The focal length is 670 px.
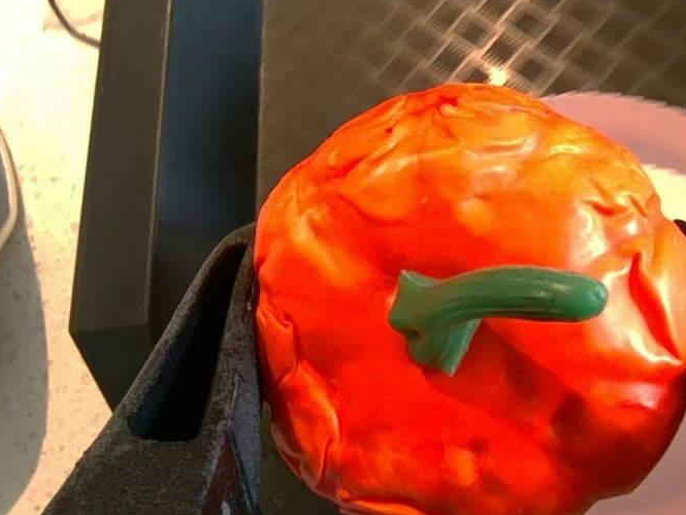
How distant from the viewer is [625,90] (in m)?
0.18

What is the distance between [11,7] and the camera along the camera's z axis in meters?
0.31

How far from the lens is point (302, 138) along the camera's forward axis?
0.719ft

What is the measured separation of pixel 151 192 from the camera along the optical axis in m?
0.19

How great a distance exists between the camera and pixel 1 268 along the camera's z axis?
0.26 metres

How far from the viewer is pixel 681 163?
16.2 cm

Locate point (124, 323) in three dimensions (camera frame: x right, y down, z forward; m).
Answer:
(-0.057, 0.017, 0.183)

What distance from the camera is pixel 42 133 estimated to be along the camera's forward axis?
27.4cm

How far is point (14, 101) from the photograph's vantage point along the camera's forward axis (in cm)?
28.7

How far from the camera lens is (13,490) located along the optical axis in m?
0.22
